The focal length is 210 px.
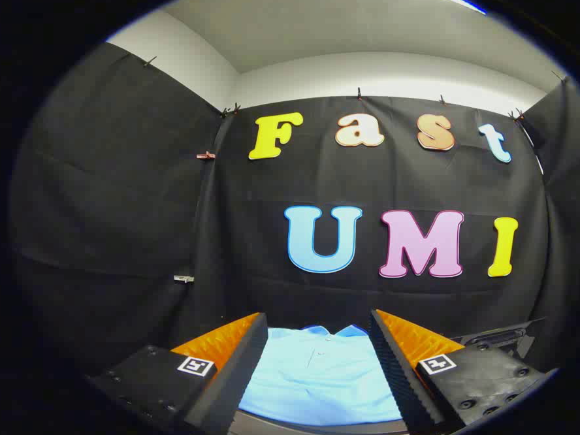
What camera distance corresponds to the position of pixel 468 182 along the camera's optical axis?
72.0 centimetres

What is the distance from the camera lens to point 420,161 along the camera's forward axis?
82.6 cm

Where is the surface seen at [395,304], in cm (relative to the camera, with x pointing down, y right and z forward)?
(41.1, 42.4, 73.6)

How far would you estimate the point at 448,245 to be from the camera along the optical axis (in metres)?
0.71

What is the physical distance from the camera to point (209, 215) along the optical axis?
3.452 ft

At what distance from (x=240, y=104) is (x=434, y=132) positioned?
4.286ft

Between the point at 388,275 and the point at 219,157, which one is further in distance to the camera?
the point at 219,157

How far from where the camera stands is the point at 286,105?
1.14 meters

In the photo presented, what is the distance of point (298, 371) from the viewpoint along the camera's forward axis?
0.23 metres

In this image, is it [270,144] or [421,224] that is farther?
[270,144]

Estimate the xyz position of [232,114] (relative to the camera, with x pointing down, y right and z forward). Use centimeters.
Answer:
(-78.1, -40.8, 124.1)

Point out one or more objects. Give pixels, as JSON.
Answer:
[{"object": "light blue polo shirt", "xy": [320, 377]}]

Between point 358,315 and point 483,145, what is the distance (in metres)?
1.17

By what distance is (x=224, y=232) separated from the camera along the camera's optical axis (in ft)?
3.41

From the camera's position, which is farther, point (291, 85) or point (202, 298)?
point (291, 85)

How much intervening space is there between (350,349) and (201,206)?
1.01 m

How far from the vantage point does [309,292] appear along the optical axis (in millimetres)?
861

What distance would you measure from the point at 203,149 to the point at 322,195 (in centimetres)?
74.0
